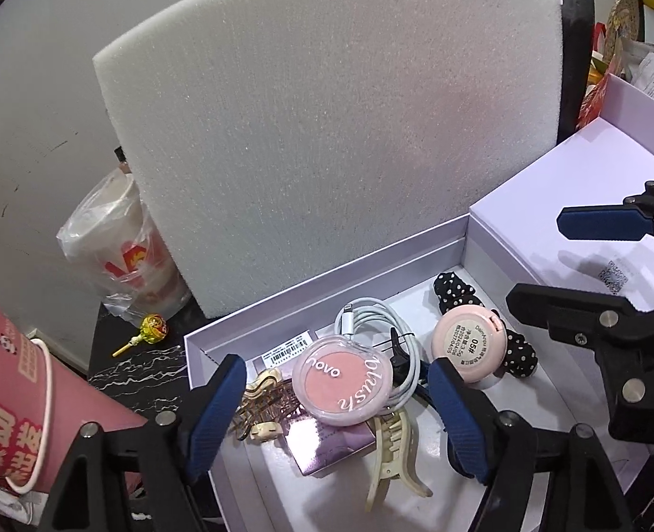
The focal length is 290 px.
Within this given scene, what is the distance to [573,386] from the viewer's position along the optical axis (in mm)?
125

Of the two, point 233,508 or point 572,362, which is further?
point 572,362

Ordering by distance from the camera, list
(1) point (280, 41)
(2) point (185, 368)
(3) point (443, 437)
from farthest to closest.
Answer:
(2) point (185, 368) > (3) point (443, 437) > (1) point (280, 41)

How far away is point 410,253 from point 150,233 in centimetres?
20.5

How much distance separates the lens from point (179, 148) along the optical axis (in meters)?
0.157

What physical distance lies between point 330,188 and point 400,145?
0.182ft

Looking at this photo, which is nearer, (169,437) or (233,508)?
(169,437)

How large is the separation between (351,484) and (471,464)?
11.1 centimetres

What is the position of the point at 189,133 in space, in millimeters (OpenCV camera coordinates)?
(-86, -83, 153)

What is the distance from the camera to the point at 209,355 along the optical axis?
0.606ft

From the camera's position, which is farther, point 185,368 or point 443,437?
point 185,368

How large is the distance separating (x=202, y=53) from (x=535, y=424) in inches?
12.24

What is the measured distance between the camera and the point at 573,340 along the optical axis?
71 mm

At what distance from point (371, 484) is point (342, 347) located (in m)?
0.083

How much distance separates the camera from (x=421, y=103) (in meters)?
0.155

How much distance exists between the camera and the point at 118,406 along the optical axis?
4.95 inches

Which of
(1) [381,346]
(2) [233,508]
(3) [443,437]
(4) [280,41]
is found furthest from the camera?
(1) [381,346]

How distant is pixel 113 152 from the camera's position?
0.979 ft

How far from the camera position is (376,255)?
0.186m

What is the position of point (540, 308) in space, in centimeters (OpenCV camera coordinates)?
(8.2, 1.5, 8.8)

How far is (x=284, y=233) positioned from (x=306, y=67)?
4.50 inches

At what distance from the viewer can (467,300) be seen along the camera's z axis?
18.4 centimetres

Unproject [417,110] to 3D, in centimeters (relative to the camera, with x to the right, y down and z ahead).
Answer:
(5.6, -9.9, 15.8)
